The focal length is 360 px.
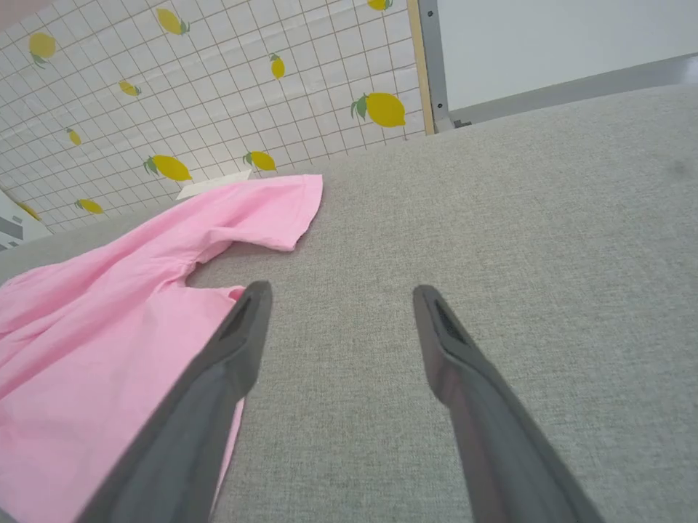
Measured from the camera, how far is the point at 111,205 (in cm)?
104.7

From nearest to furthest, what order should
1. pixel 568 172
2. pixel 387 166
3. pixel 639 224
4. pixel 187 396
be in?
pixel 187 396
pixel 639 224
pixel 568 172
pixel 387 166

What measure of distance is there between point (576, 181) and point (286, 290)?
217 millimetres

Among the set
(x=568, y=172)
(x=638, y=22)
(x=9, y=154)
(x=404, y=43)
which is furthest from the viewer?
(x=9, y=154)

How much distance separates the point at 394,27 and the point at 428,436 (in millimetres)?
763

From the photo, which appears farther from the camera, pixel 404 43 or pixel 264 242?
pixel 404 43

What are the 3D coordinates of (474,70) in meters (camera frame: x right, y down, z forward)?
(0.316, -0.484, 0.915)

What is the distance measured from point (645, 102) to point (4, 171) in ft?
4.672

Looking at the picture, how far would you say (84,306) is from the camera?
10.09 inches

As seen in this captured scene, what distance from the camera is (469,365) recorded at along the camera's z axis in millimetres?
80

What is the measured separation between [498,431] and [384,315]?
5.93 inches

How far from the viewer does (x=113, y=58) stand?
75.0cm

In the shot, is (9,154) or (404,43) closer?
(404,43)

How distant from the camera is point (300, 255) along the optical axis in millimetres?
276

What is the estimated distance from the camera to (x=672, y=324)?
0.560 ft

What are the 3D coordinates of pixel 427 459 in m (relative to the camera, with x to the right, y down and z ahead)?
(0.035, 0.087, 0.160)

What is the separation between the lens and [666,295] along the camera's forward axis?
0.182 meters

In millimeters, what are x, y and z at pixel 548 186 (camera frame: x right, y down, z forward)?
(141, -53, 261)

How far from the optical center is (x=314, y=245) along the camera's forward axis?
28.1 cm

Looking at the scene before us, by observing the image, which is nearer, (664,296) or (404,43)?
(664,296)

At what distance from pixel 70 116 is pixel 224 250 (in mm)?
873

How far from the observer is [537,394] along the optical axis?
16.6 centimetres

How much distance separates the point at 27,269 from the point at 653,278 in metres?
0.593
